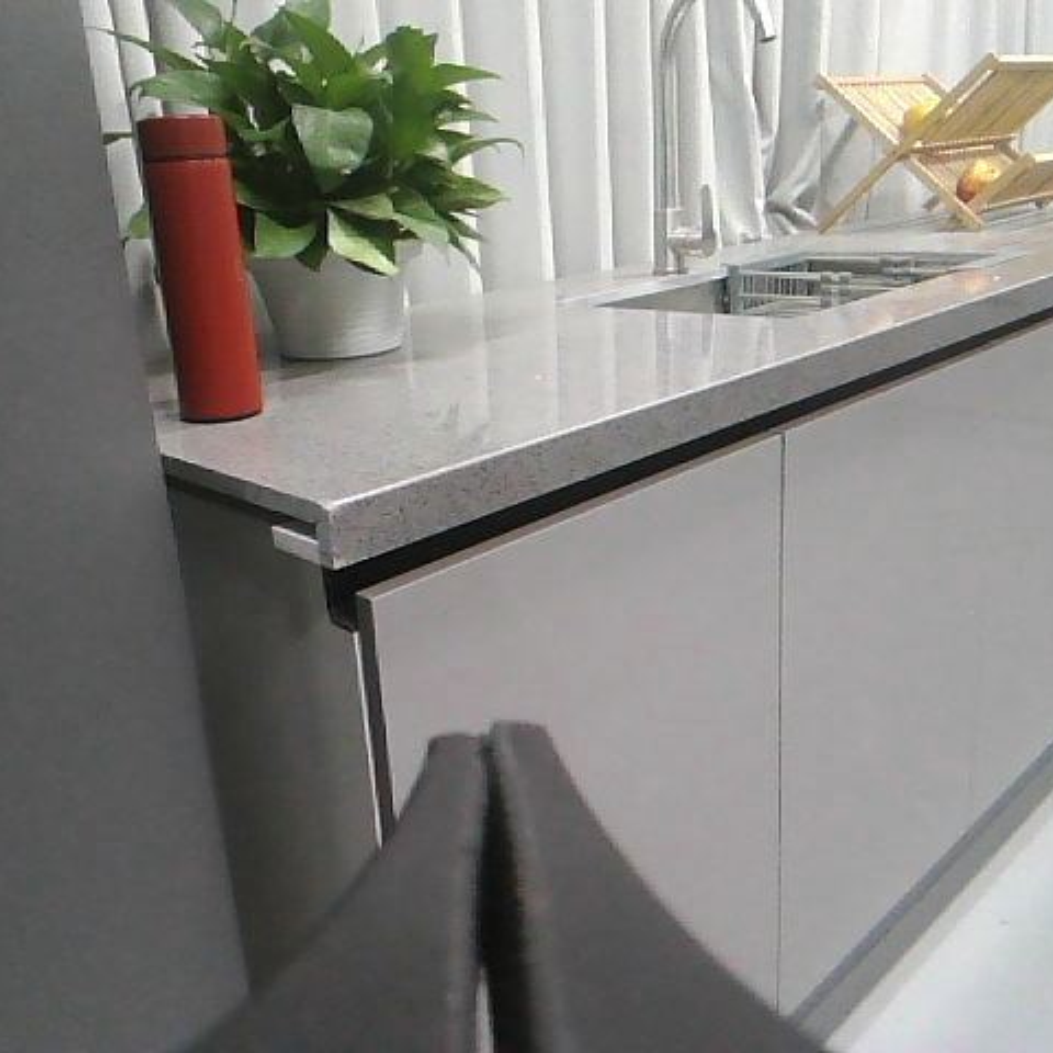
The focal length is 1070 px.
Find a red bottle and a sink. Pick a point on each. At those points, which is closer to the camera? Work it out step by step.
Red bottle: at (200, 264), depth: about 81.8 cm
Sink: at (814, 275), depth: about 152.8 cm
Comparison: 81.8 < 152.8
Answer: red bottle
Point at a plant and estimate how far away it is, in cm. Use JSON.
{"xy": [330, 156], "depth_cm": 93.2}
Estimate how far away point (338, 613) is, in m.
0.687
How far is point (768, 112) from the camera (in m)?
1.870
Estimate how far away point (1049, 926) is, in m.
1.512
